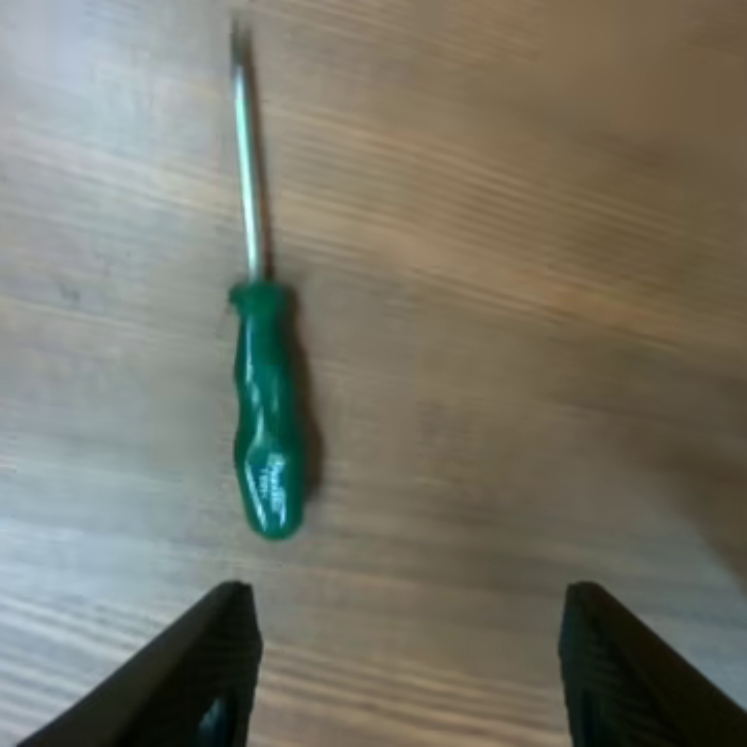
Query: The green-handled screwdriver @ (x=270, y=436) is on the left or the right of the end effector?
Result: Left.
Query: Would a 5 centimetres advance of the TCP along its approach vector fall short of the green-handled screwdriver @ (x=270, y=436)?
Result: Yes.
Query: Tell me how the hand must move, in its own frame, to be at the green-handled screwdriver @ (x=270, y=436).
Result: Left: 3.8 centimetres, down: 2.1 centimetres, forward: 8.3 centimetres.
